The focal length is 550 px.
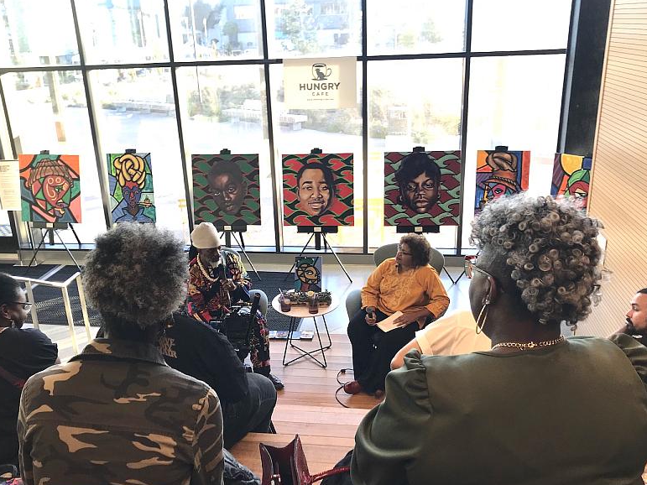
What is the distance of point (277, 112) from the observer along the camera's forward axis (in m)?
6.12

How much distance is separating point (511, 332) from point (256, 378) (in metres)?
1.74

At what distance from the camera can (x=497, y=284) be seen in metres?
1.23

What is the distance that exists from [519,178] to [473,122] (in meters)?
0.83

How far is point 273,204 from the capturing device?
6.44m

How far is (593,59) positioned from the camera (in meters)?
5.34

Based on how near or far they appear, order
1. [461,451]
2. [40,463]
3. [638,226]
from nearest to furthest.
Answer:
[461,451], [40,463], [638,226]

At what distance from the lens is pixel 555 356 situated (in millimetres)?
1144

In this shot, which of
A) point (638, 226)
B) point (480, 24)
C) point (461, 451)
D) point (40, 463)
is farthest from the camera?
point (480, 24)

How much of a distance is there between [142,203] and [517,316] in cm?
545

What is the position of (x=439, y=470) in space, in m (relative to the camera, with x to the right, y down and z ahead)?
(0.23, 0.46, 1.11)

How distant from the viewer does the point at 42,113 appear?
20.9 feet

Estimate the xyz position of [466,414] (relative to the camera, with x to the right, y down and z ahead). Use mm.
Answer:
(280, 338, 1090)

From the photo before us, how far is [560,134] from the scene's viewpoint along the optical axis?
5785 mm

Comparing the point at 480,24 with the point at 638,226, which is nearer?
the point at 638,226

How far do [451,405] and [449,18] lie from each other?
17.4 ft

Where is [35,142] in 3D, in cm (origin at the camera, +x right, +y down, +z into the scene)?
(-347, -121, 653)

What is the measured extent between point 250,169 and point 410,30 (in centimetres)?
217

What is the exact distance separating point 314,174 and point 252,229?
131 cm

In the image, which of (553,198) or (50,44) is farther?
(50,44)

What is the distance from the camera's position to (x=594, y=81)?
213 inches

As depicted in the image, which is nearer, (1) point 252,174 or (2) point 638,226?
(2) point 638,226

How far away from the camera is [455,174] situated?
18.2 ft
